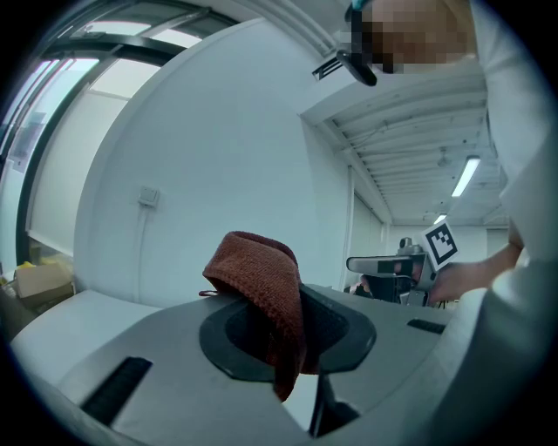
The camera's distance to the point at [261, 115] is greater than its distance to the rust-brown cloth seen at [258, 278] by 73.5 centimetres.
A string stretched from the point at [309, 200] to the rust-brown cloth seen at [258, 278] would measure 111.7 centimetres.
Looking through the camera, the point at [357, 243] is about 237.1 centimetres away.
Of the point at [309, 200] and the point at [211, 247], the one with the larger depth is the point at [309, 200].
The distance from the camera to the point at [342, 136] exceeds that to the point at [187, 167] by 83.9 centimetres.
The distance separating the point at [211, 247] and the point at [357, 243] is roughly 257.2 centimetres.
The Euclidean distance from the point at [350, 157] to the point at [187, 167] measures 186.5 centimetres.
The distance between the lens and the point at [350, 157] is 157.6 centimetres.
